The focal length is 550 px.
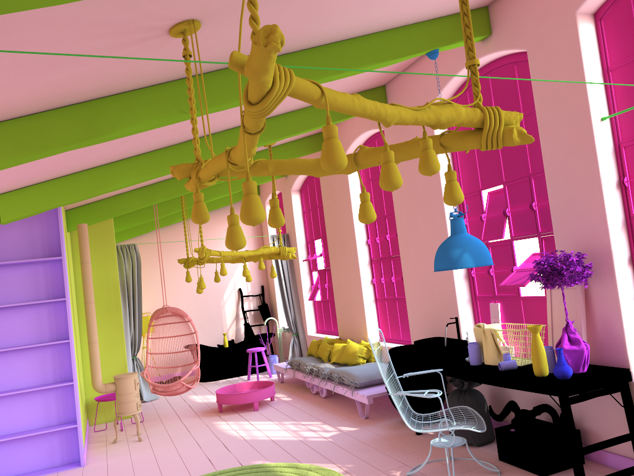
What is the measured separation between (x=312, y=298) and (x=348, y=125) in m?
3.64

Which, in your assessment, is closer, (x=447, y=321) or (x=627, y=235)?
(x=627, y=235)

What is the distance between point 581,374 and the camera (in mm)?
4107

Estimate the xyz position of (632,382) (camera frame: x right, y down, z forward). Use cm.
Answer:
(238, 104, 414)

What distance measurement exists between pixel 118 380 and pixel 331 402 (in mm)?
2879

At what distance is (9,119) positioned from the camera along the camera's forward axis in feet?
11.9

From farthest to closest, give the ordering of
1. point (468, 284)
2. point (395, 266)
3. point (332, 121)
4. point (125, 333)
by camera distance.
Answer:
point (125, 333), point (395, 266), point (332, 121), point (468, 284)

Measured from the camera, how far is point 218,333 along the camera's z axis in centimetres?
1219

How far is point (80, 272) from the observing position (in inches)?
326

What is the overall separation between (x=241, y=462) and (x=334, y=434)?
113cm

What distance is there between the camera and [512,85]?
531 cm

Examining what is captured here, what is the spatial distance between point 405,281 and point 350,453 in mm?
2390

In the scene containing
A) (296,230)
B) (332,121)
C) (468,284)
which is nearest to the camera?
(468,284)

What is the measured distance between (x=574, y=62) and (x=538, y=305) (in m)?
2.22

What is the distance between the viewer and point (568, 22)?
173 inches

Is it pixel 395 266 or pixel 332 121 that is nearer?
pixel 332 121

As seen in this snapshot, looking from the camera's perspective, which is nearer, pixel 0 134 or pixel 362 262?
pixel 0 134

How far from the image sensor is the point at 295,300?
1084cm

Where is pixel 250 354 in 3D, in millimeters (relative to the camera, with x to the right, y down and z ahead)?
(-1258, 2085, 10374)

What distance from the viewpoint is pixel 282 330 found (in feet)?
38.0

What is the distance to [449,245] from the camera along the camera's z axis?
4.77 meters

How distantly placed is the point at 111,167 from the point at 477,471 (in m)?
4.57

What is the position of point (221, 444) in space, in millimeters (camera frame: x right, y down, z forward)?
(-1103, 2301, 6333)
